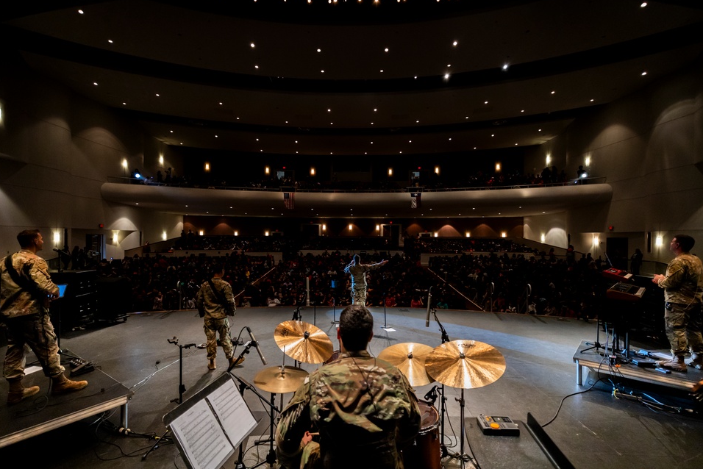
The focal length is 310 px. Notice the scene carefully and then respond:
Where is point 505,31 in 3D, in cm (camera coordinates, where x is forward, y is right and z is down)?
(1085, 535, -707)

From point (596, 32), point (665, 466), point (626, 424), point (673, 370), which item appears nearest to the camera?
point (665, 466)

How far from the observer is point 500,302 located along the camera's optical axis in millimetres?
10110

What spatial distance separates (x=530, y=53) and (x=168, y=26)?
1332 cm

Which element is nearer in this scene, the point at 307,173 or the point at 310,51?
the point at 310,51

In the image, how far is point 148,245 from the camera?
1844cm

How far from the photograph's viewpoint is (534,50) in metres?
11.9

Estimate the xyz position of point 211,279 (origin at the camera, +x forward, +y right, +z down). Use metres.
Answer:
(5.08, -2.35, 0.76)

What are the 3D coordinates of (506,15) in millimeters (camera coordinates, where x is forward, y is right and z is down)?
(10035, 4966, -7034)

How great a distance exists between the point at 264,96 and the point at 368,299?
11.1 m

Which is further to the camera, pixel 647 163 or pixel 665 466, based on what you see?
pixel 647 163

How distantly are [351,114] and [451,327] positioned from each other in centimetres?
1336

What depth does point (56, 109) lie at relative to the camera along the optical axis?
12690 millimetres

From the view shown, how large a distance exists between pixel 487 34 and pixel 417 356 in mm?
12429

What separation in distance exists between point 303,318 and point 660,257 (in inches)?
560

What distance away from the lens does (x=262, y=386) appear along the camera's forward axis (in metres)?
2.48

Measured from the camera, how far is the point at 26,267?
333 centimetres

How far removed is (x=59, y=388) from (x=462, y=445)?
4.48 meters

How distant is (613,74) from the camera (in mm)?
12593

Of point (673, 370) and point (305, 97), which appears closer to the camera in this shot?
point (673, 370)

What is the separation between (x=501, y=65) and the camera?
12926 mm

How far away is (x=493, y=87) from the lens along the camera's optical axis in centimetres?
1394

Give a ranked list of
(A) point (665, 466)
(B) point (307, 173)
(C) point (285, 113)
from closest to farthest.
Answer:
(A) point (665, 466), (C) point (285, 113), (B) point (307, 173)
